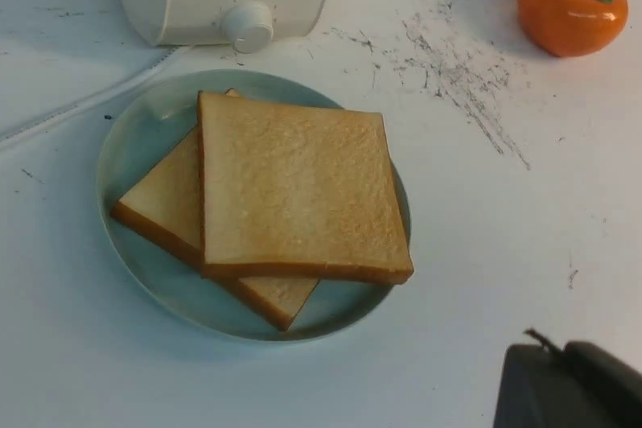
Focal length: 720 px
Width across the toast seen at x=302, y=208, please. (in millimetres) Return JSON.
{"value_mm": 115}
please estimate depth for the toast seen at x=302, y=208
(in millimetres) Return JSON.
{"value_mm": 401}
